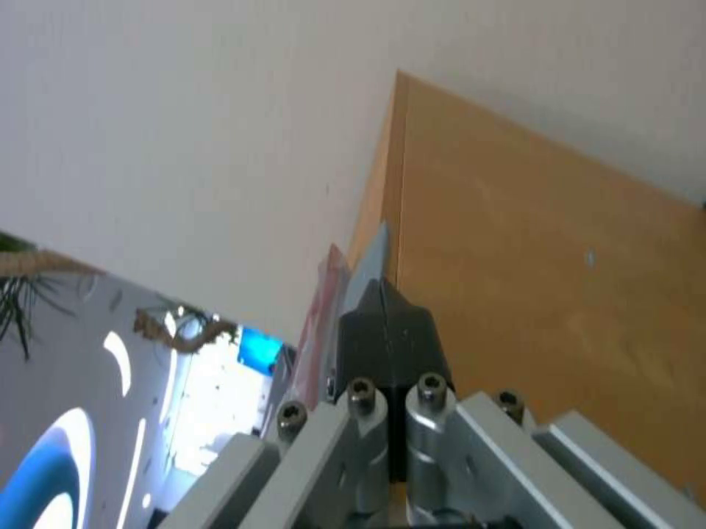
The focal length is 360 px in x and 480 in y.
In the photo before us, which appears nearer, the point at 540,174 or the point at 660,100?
the point at 540,174

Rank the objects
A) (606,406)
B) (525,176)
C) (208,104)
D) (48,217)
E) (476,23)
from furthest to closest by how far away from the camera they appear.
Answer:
1. (48,217)
2. (208,104)
3. (476,23)
4. (525,176)
5. (606,406)

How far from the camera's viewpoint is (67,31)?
0.420 metres

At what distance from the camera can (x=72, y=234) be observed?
586 mm

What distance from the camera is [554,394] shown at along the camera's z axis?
0.185m

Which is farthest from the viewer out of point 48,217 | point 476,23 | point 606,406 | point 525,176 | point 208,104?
point 48,217

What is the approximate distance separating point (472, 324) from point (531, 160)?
18.9 centimetres

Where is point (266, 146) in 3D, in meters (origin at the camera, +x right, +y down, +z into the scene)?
(-0.114, -0.118, 0.460)

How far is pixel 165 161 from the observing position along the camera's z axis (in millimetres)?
491

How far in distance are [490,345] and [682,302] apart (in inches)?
7.43

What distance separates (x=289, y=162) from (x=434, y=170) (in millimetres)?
248

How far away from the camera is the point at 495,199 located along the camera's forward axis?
27.0cm

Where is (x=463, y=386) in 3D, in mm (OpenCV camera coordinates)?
(52, 42, 174)

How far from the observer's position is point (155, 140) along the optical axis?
18.79 inches

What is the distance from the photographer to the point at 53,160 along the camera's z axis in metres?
0.515

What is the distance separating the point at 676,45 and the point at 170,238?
648 millimetres

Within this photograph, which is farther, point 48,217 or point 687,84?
point 48,217

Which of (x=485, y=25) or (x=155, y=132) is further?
(x=155, y=132)

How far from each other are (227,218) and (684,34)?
0.545m

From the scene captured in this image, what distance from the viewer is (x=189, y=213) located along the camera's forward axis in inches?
20.89

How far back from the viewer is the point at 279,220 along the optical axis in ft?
1.687

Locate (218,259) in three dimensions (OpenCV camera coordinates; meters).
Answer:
(-0.217, -0.011, 0.568)

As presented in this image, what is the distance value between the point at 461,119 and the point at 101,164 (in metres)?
0.491
